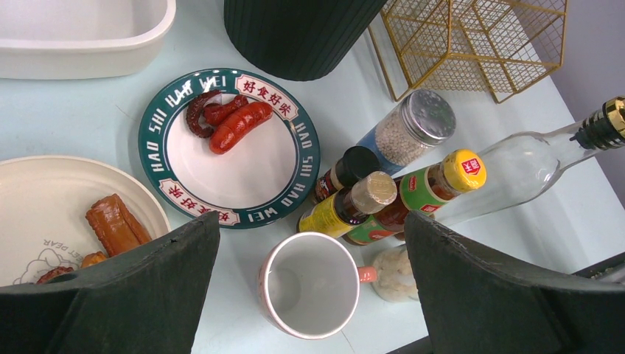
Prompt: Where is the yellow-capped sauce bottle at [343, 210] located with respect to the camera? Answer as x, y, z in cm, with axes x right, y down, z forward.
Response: (2.5, 2.9, 27.7)

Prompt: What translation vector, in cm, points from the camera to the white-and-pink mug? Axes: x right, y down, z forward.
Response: (-0.3, 9.9, 31.5)

